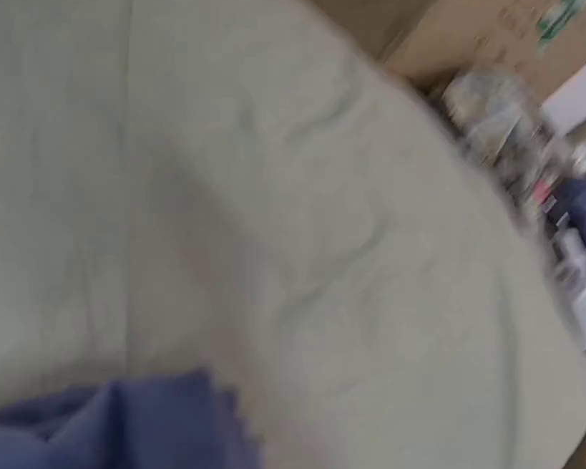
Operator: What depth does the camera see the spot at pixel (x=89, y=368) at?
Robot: roughly 19.0 centimeters
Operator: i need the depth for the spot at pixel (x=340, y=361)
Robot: roughly 27.7 centimeters
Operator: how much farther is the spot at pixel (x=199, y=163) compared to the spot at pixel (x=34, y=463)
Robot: roughly 20.2 centimeters
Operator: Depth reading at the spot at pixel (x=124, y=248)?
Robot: roughly 24.5 centimeters
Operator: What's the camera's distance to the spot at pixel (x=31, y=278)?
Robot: roughly 20.2 centimeters
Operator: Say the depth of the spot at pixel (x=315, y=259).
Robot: roughly 32.9 centimeters
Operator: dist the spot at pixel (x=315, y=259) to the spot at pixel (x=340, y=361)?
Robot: roughly 8.7 centimeters
